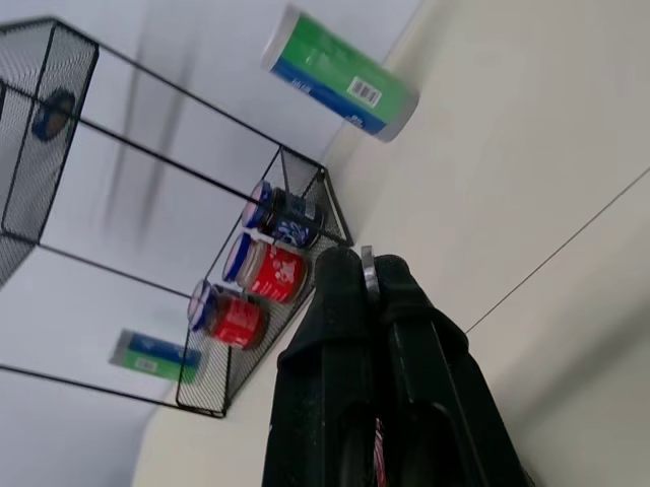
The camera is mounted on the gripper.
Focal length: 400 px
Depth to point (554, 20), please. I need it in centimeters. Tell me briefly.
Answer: Point (554, 20) sits 26.1 centimeters from the camera.
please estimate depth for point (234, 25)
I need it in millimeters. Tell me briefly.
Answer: The camera sees point (234, 25) at a depth of 457 millimeters.
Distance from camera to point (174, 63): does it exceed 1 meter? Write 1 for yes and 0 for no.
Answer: 0
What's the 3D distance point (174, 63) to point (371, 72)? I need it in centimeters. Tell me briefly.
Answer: The estimated distance from point (371, 72) to point (174, 63) is 25.4 centimeters.
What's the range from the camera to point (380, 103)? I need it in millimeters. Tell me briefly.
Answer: The depth of point (380, 103) is 374 millimeters.
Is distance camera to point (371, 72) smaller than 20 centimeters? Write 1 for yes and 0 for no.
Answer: 0
